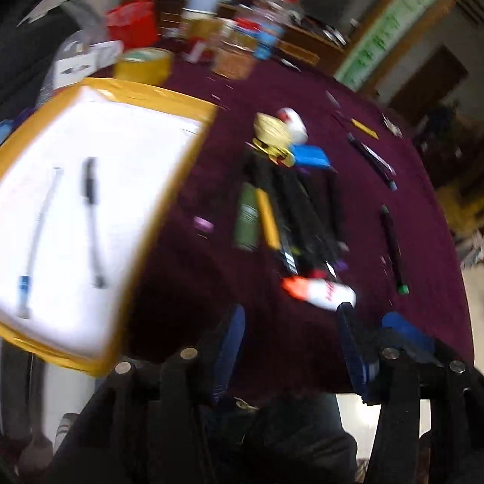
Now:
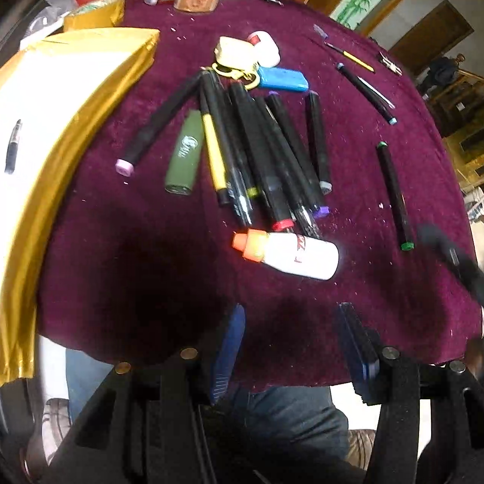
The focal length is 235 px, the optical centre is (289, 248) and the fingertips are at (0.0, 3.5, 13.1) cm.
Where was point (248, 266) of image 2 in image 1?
[294, 303]
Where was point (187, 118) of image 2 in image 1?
[244, 189]
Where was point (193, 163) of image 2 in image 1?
[255, 227]
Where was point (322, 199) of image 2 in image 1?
[341, 257]
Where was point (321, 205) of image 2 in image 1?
[340, 261]
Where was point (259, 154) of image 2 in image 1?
[300, 223]
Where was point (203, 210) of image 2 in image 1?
[264, 263]
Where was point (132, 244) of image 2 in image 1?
[215, 286]
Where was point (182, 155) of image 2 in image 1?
[247, 221]
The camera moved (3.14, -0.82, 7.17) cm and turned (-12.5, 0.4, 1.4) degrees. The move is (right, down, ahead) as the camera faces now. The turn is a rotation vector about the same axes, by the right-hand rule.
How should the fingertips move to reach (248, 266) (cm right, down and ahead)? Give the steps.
Match in image 1: (294, 303)
Lens distortion: small
Without the rotation = (294, 303) rotated by (12.5, -0.4, -1.4) degrees = (293, 251)
Disparity in x = 293 - 248 = 45 px
Pixels from centre = 293 - 289 = 4 px
Depth = (focal length · move right - pixels from centre · move ahead) / disparity = (235 · 3.14 - 4 · 7.17) / 45 = (737.9 - 28.68) / 45 = 709.22 / 45 = 15.8 cm
Right of the camera = (x - centre x) · depth / focal length = (248 - 289) · 15.8 / 235 = -2.8 cm
Down from the camera = (y - centre y) · depth / focal length = (266 - 248) · 15.8 / 235 = 1.2 cm
From the fingertips = (right, down, depth) - fingertips = (-2.8, 1.2, 15.8) - (0.0, 3.5, 13.1) = (-2.8, -2.3, 2.7) cm
Would closing now pinch that exact spot? no
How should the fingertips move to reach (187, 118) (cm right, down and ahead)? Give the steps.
Match in image 1: (244, 189)
Lens distortion: too large to triangulate
Depth ≈ 15.7 cm
Right of the camera ≈ -8.3 cm
Down from the camera ≈ -10.6 cm
From the fingertips = (right, down, depth) - fingertips = (-8.3, -10.6, 15.7) - (0.0, 3.5, 13.1) = (-8.3, -14.1, 2.6) cm
Would closing now pinch that exact spot? no
